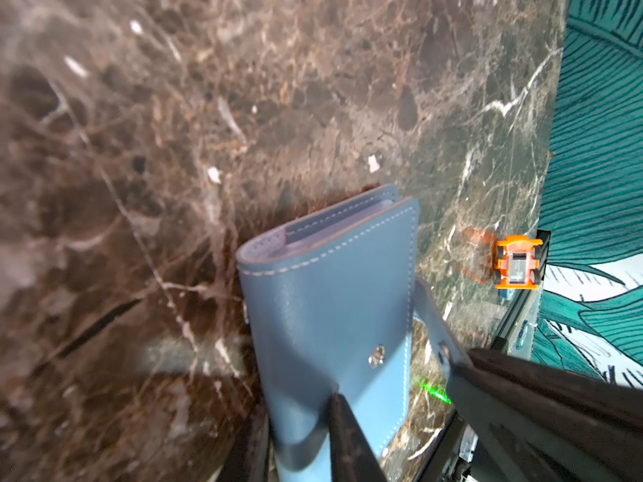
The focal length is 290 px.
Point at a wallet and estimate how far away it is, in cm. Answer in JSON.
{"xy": [326, 271], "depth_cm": 7.7}
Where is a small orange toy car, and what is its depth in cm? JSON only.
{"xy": [515, 269], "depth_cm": 24.1}
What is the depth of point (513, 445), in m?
0.088
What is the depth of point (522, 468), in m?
0.085
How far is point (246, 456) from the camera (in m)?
0.068
